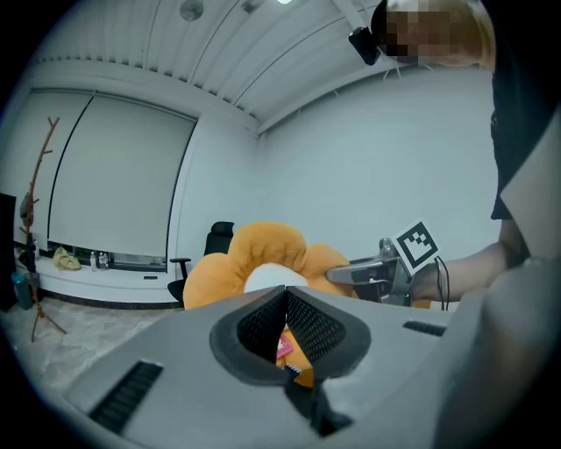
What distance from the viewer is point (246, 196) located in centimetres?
187.8

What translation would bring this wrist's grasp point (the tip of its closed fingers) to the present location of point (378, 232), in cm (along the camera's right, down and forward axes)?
(66.1, 2.6, 69.3)

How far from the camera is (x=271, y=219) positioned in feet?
5.287

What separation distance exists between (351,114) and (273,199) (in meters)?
1.285

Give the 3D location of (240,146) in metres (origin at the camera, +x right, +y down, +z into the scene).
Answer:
(-0.620, -1.137, 1.794)

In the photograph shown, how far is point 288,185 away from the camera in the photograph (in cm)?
148.6

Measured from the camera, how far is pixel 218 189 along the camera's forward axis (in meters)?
1.603

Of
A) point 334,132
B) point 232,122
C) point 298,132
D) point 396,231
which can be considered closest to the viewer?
point 396,231

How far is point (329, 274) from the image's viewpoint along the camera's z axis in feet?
0.720

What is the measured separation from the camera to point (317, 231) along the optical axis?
1.155 m

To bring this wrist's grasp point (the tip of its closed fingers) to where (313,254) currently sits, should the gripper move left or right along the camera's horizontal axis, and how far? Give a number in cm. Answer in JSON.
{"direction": "right", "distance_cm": 5.0}

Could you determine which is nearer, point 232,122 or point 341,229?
point 341,229

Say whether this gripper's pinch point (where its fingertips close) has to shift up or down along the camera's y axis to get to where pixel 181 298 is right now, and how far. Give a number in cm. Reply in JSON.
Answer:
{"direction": "down", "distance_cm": 60.7}

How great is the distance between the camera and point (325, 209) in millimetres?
1131

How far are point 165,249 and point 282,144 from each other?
6.665 ft

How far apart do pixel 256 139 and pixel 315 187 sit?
4.822ft

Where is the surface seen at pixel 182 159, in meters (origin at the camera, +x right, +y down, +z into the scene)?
(-1.288, -0.812, 1.398)

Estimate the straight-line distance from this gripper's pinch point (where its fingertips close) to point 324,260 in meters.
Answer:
0.141

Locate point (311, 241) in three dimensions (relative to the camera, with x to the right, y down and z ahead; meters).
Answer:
(0.270, 0.183, 1.182)

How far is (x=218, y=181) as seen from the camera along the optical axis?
1596 mm

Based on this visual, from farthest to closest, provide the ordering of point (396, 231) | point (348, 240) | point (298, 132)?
point (298, 132)
point (348, 240)
point (396, 231)

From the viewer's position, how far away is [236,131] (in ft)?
5.686

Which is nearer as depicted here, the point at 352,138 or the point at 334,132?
the point at 352,138

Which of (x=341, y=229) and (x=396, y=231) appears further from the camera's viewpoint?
(x=341, y=229)

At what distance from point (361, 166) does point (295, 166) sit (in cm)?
73.1

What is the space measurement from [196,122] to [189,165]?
2.418ft

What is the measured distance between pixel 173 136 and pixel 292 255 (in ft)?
6.993
